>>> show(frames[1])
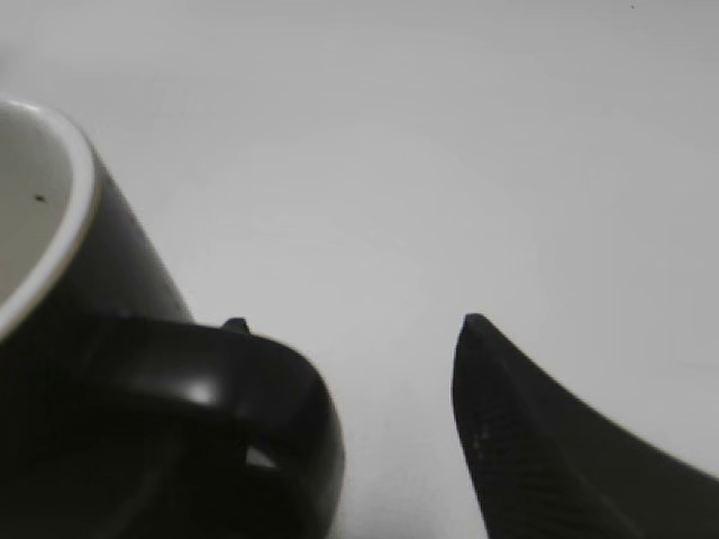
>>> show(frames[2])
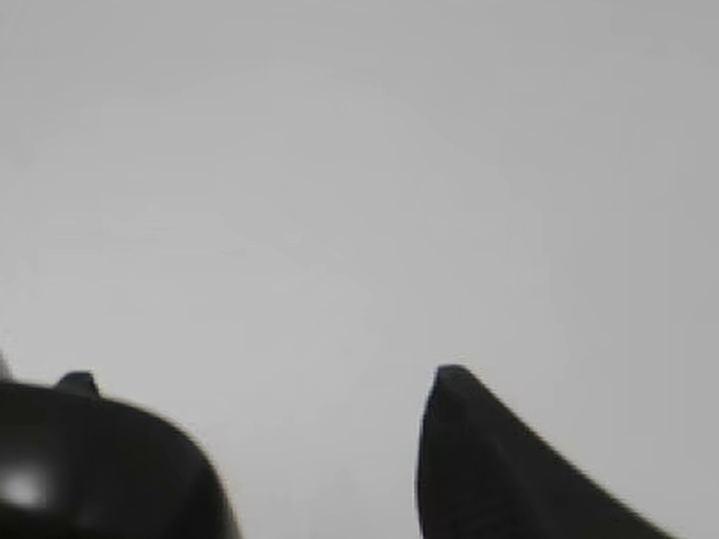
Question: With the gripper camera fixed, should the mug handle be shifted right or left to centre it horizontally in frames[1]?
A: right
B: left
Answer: A

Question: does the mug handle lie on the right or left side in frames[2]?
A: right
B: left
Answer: B

